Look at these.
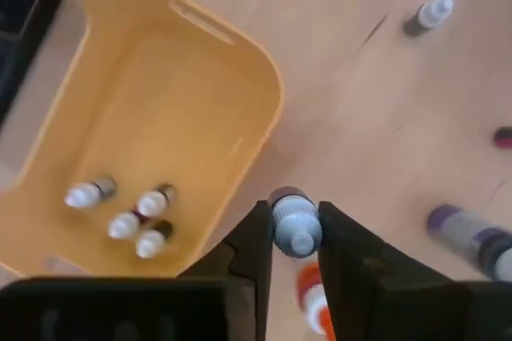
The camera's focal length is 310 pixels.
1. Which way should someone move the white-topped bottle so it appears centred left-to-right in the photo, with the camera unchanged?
Right.
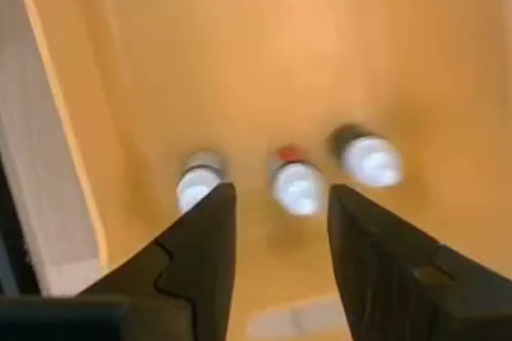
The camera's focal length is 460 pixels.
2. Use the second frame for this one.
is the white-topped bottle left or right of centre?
Right.
